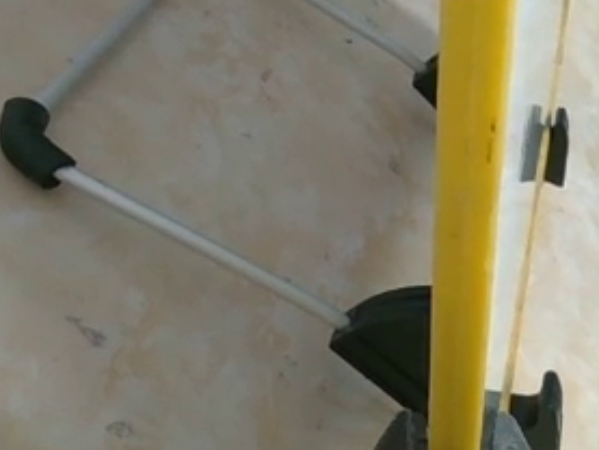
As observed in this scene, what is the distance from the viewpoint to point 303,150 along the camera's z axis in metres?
0.325

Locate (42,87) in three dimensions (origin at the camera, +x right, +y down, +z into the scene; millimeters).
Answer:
(-68, -37, 274)

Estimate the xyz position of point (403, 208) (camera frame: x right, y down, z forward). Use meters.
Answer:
(0.038, -0.006, 0.340)

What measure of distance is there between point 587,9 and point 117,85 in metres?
0.402

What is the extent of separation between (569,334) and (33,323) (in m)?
0.209

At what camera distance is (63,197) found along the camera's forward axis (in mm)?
253

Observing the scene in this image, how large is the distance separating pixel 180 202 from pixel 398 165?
0.352 ft

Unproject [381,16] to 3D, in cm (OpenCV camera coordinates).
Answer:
(3.7, -9.1, 41.8)

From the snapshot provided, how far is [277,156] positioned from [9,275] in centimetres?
11.1

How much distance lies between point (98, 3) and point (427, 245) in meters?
0.133

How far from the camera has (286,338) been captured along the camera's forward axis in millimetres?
266

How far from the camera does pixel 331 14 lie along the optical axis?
0.391 meters

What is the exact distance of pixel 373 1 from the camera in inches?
16.67

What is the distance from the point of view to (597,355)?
356 millimetres

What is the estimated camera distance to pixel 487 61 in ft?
0.264

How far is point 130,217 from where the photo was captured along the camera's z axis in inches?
10.32

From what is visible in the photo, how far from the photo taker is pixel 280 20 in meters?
0.367

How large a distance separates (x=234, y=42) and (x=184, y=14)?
1.9 cm
